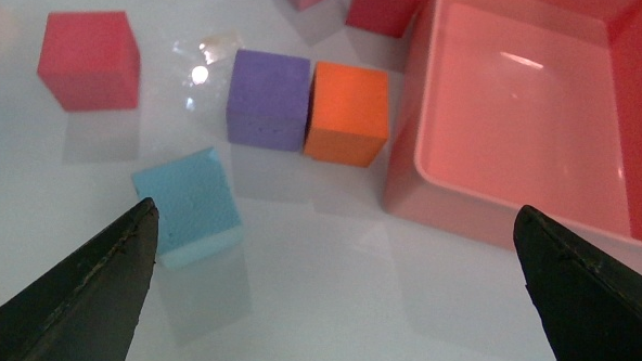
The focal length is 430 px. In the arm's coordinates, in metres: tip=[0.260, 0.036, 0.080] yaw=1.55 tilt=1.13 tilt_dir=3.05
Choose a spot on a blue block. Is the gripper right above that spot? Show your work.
Blue block: pixel (200, 223)
Spot straight below the gripper: (256, 348)
Error right in the image ≈ -0.045 m
Error up in the image ≈ 0.062 m
Image right, in the arm's axes = (cos(yaw), sin(yaw)) = (cos(1.55), sin(1.55)) = (0.021, 1.000)
Image up, in the arm's axes = (-sin(yaw), cos(yaw)) = (-1.000, 0.021)
Move = error right × image right + error up × image up = -0.045 × (0.021, 1.000) + 0.062 × (-1.000, 0.021) = (-0.063, -0.044) m
New position = tip + move = (0.260, 0.036) + (-0.063, -0.044) = (0.197, -0.008) m
Distance to move = √((-0.063)² + (-0.044)²) = 0.077 m
Lined up (within 0.02 m)? 0.077 ≥ 0.02, so no
